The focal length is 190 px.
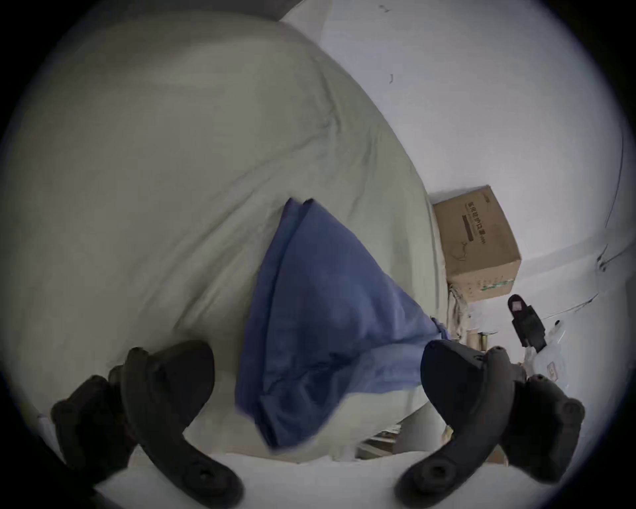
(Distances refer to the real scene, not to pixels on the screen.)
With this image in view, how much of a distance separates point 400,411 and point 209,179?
42.6 centimetres

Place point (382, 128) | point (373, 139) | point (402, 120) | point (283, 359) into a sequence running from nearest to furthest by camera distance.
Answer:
point (283, 359)
point (373, 139)
point (382, 128)
point (402, 120)

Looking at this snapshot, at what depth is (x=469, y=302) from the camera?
3.670 ft

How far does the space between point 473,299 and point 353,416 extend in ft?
4.747

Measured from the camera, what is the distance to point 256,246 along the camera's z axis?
0.121 m

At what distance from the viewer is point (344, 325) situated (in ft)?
0.433

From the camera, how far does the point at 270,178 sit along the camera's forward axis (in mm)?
143

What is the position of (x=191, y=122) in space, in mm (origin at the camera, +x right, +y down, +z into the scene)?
(-96, -101, 98)

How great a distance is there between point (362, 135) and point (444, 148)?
885mm

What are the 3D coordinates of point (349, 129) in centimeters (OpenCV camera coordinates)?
(6.0, -24.2, 30.8)

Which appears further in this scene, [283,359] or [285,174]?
[285,174]

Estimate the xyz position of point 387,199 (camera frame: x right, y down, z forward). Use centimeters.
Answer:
(13.6, -11.0, 34.5)

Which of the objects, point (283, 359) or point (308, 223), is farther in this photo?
point (308, 223)

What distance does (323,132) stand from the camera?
22.9cm

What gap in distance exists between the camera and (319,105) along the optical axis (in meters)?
0.249

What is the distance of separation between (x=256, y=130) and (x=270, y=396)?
0.691ft

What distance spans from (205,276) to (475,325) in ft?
5.907

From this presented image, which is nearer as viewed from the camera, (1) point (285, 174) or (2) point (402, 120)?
(1) point (285, 174)

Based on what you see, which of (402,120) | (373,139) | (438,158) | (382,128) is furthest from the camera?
(438,158)

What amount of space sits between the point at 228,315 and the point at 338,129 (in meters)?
0.314

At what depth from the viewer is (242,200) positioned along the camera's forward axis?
4.76 inches

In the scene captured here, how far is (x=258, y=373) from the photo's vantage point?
0.097 meters

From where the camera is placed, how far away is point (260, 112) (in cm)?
15.1
